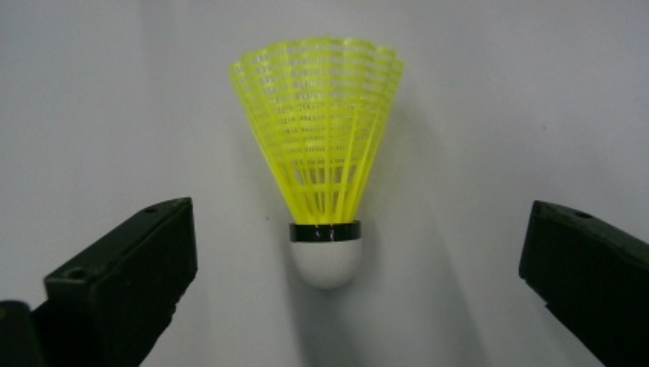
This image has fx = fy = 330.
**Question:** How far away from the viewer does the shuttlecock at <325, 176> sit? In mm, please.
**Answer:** Roughly 112 mm from the viewpoint.

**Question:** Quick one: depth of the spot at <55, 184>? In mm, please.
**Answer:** 160 mm or so.

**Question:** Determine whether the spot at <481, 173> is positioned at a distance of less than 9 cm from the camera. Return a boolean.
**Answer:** false

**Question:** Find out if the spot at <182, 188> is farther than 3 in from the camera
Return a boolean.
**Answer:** true

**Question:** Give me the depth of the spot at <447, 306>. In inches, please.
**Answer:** The depth is 4.9 in.

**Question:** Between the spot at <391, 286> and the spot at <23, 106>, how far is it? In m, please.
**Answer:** It comes to 0.210 m.

